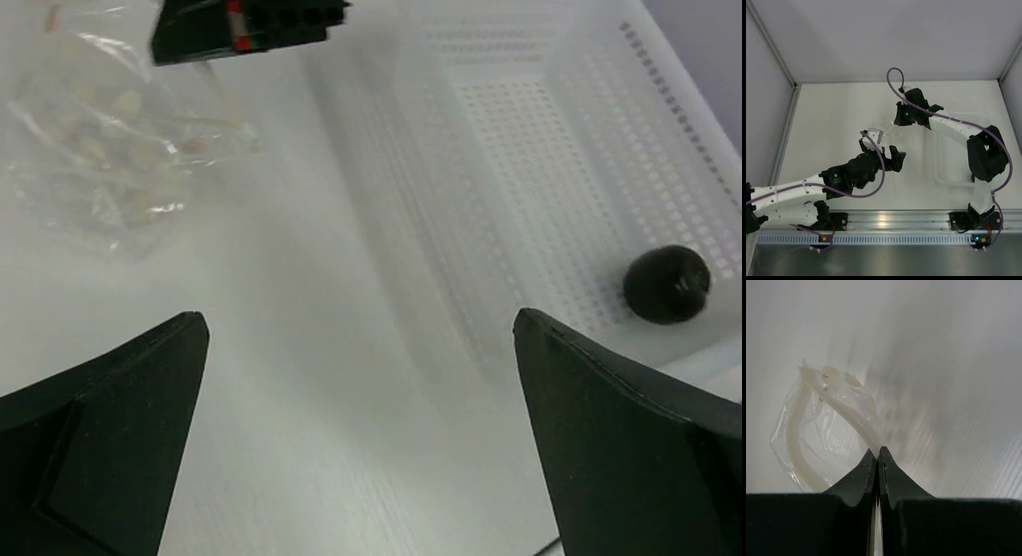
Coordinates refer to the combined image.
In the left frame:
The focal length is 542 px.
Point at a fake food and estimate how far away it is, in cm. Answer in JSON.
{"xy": [666, 286], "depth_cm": 42.6}
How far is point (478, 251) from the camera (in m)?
0.393
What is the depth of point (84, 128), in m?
0.374
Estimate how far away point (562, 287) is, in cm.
46.3
